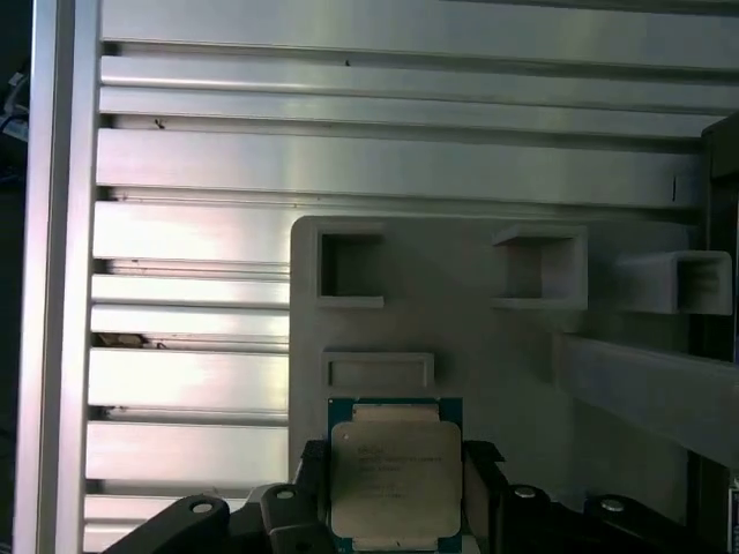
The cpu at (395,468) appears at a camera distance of 14.8 cm.
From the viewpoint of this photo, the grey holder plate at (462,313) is 24.5 cm away.
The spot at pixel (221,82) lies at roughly 25.0 cm from the camera.
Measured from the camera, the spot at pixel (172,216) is 24.8 cm away.
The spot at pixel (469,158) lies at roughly 25.3 cm from the camera.
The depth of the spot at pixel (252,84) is 25.1 cm.
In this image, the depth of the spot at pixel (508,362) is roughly 24.6 cm.
